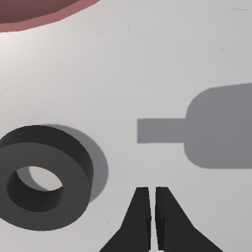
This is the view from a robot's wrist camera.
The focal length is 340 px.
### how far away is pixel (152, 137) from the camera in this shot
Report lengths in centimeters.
Approximately 19.6 centimeters

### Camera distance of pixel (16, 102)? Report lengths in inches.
Approximately 7.3 inches

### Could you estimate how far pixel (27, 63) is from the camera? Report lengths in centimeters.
Approximately 17.6 centimeters

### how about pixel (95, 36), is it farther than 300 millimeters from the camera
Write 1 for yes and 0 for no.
0

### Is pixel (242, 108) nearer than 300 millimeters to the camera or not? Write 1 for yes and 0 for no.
1

